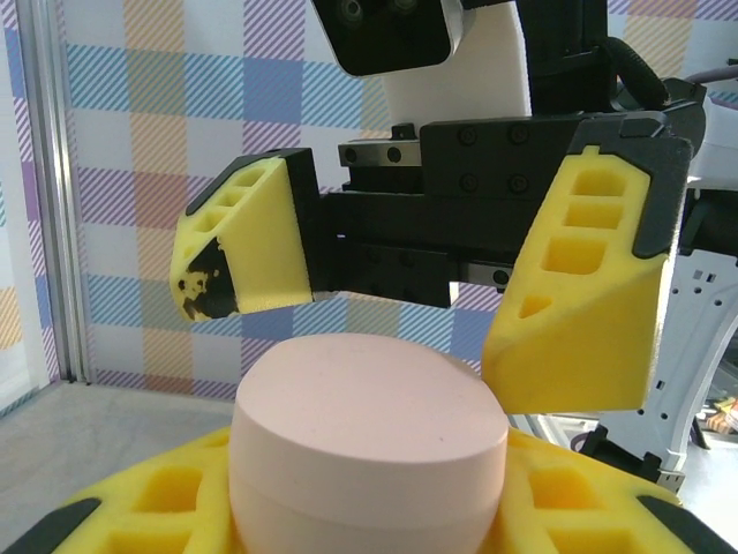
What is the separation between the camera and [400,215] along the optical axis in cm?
16.8

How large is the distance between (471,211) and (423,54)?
0.051 m

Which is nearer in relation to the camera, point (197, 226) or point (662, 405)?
point (197, 226)

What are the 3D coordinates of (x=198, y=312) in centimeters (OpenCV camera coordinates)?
(-4.8, 1.0, 13.4)

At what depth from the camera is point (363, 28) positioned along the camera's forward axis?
0.445 ft

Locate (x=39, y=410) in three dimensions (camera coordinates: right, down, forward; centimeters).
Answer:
(-46.8, 19.1, 65.0)

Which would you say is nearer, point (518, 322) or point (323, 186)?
point (518, 322)

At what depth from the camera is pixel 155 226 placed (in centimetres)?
72.8

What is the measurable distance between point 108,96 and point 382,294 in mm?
688

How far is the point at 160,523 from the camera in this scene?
0.057 metres

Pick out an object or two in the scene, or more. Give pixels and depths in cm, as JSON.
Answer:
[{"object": "case", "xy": [369, 443], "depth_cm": 5.6}]

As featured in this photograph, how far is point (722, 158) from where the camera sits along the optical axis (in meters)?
0.309

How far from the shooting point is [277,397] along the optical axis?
0.067 meters

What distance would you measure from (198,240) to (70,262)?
0.729 metres

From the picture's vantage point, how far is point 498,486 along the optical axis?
0.063m

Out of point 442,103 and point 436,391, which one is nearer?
point 436,391

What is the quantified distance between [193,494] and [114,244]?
77.7 centimetres

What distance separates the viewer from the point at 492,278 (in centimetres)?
16.4
